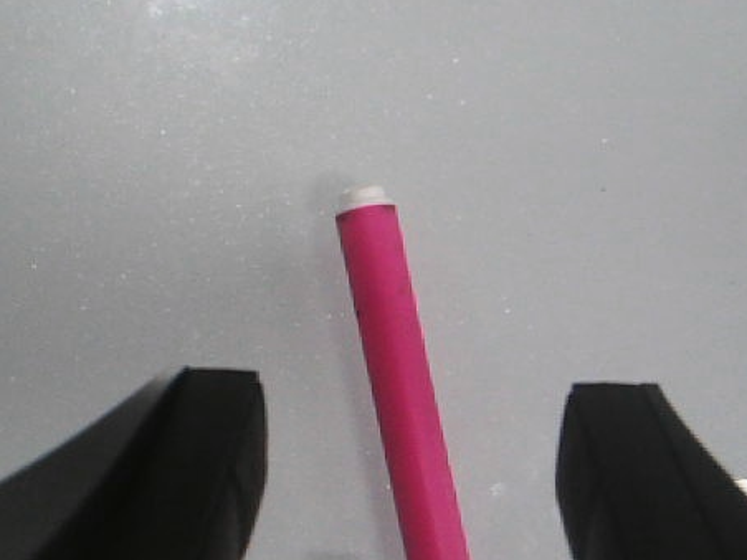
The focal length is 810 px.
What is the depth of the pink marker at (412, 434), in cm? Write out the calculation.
Real size ~ 1.4 cm
Edge pixels: (383, 441), (440, 429)
Apparent size = sqrt((440 - 383)**2 + (441 - 429)**2) = 58 px
Distance = focal length * real size / apparent size = 810 * 1.4 / 58 = 19.6 cm
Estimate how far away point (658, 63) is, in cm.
22.7
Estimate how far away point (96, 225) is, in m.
0.206
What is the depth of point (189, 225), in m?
0.208
